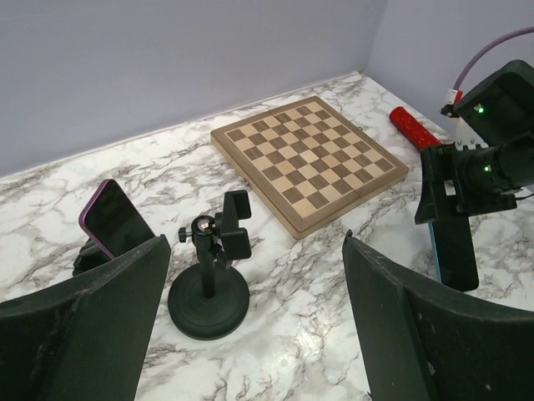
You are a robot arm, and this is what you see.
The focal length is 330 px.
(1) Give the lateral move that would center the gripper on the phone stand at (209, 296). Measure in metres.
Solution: Left by 0.075 m.
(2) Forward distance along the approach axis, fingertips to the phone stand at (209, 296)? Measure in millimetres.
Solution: 106 mm.
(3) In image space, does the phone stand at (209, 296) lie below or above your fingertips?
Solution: Below.
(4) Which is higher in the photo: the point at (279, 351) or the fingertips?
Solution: The fingertips.
